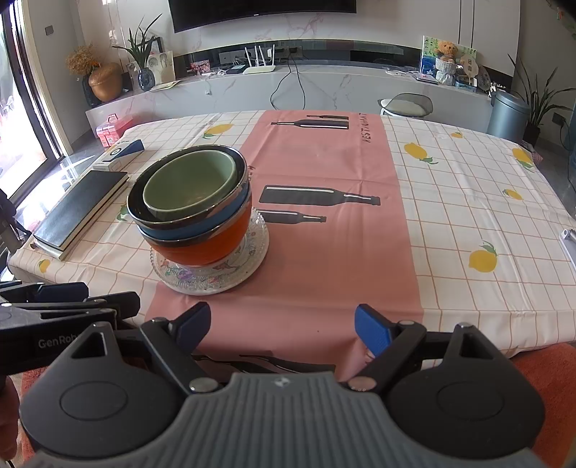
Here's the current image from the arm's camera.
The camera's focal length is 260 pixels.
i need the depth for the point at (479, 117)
roughly 1201 mm
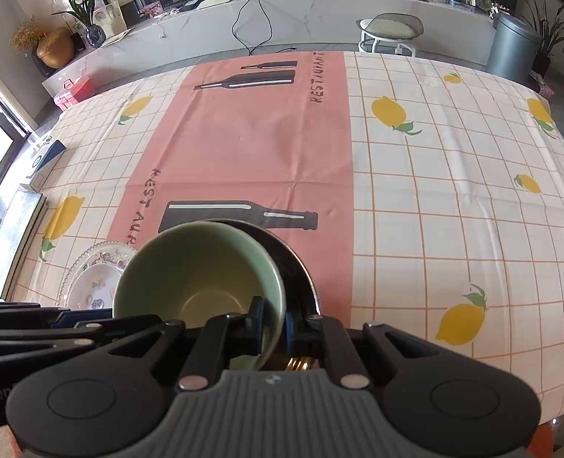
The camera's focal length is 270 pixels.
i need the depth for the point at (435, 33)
roughly 960 mm
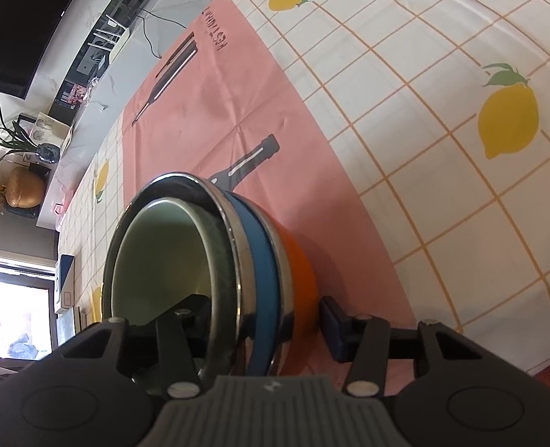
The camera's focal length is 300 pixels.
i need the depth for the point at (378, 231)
roughly 169 mm
